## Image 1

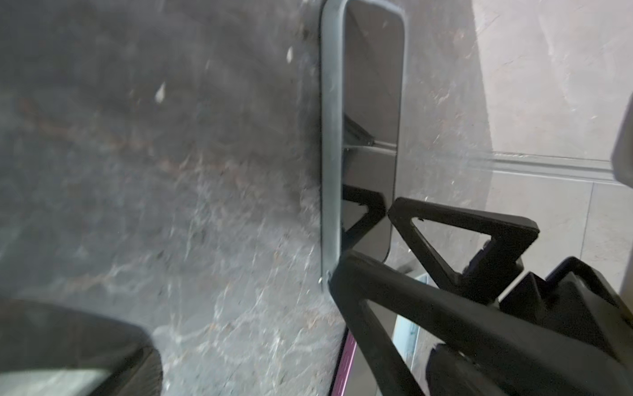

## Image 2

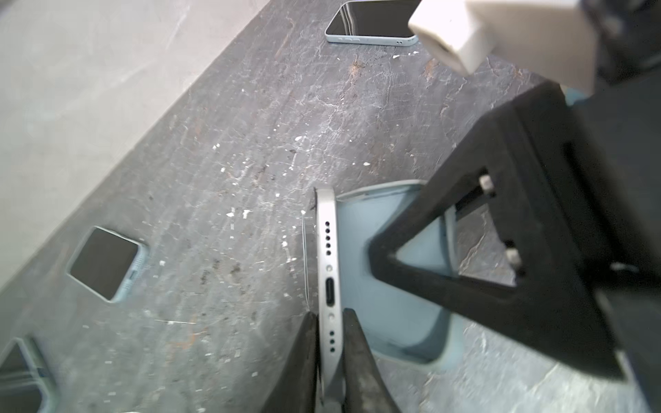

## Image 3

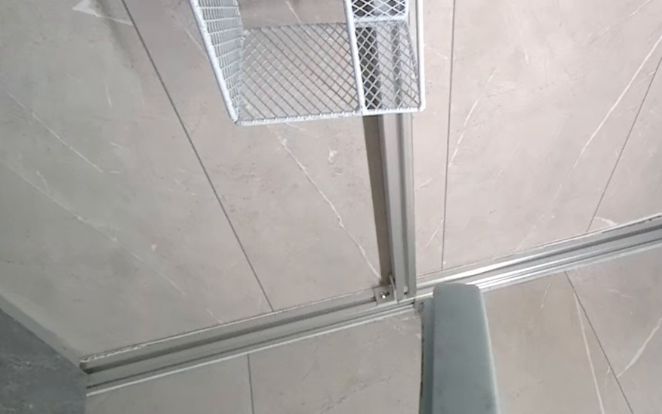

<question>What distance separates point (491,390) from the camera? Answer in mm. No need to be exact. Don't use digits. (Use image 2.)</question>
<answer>one hundred forty-nine millimetres</answer>
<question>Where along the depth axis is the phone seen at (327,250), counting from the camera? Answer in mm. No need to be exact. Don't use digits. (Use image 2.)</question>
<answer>eighty-two millimetres</answer>
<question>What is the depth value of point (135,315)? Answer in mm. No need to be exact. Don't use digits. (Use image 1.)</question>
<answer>eighty-seven millimetres</answer>
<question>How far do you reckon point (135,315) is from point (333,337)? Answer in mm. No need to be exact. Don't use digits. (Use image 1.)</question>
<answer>one hundred thirty-six millimetres</answer>
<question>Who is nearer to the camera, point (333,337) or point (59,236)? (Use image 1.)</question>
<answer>point (59,236)</answer>
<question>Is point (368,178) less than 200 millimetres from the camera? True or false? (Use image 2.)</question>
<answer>false</answer>
